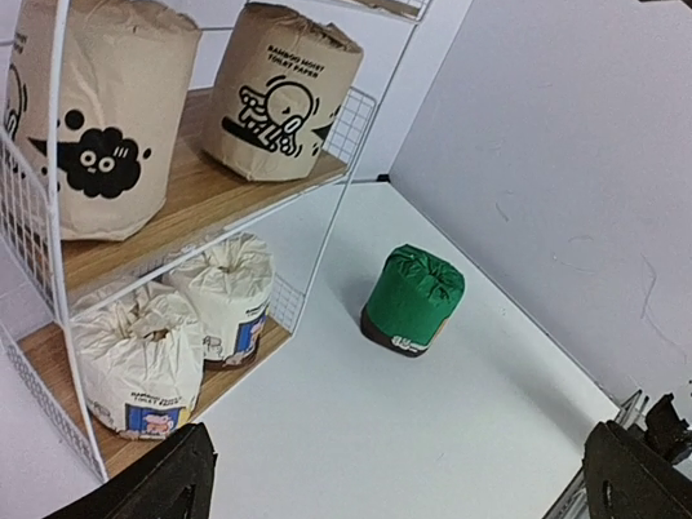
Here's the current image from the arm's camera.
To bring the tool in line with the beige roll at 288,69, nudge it left.
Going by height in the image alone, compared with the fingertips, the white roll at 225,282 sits higher.
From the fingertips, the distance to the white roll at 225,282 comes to 0.347 metres.
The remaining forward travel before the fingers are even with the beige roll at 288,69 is 0.235 metres.
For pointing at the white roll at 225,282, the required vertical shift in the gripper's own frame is down.
